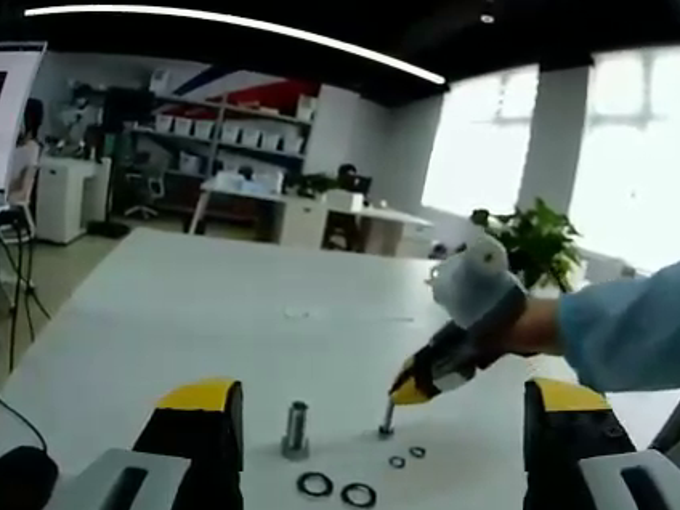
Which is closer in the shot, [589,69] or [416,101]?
[589,69]

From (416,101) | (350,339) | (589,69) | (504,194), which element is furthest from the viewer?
(416,101)

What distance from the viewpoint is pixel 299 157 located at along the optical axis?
18.343ft

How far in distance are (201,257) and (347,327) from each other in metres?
0.492

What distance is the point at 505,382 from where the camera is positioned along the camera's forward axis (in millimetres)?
525

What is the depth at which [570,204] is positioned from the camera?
2.406 metres

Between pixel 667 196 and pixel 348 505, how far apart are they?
2697mm

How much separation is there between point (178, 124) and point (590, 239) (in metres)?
5.769

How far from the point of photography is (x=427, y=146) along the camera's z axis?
15.603 feet

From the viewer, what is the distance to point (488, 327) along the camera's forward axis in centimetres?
27.3

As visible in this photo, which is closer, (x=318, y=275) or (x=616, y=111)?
(x=318, y=275)

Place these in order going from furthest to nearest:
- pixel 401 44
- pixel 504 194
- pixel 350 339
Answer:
1. pixel 401 44
2. pixel 504 194
3. pixel 350 339

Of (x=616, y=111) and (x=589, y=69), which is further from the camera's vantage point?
(x=589, y=69)

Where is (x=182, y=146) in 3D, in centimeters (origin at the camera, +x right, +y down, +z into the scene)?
(-262.7, -170.5, 492.3)

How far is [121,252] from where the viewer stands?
780 millimetres

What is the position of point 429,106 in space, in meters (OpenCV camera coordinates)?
(1.362, -2.324, 4.824)

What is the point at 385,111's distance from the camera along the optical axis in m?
5.949

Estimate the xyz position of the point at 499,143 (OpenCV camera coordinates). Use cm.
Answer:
(180.3, -126.6, 340.9)

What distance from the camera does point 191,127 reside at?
4919mm

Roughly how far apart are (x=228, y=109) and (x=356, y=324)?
5.469 m

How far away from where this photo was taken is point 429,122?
4768 millimetres

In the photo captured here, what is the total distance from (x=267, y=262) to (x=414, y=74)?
492.6cm

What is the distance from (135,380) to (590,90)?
3.470 m
